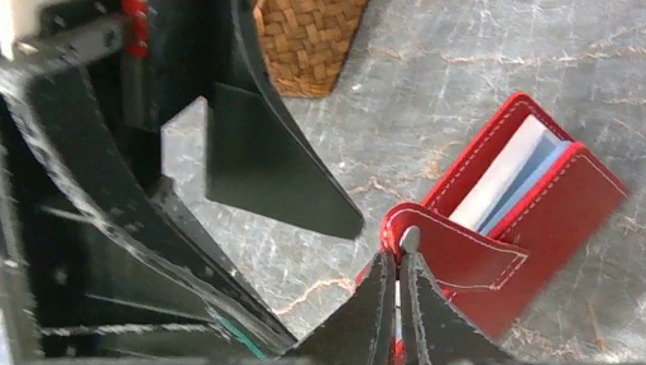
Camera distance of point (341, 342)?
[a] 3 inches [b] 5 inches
a
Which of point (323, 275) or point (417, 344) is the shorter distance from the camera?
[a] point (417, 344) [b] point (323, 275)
a
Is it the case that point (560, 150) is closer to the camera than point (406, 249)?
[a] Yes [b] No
b
